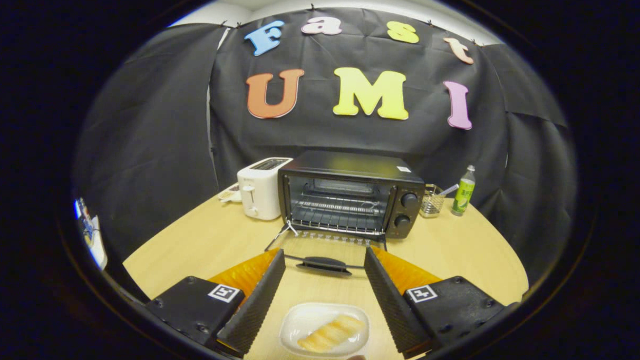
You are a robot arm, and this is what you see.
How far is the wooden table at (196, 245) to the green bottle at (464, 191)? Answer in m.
0.845m
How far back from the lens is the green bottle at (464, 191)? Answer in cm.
43.1cm
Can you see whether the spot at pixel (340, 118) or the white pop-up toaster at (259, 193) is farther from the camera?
The spot at pixel (340, 118)
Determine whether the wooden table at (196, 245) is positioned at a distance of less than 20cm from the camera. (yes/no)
No
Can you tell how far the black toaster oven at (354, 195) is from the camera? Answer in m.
0.554m
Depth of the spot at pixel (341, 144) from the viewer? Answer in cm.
73.1cm
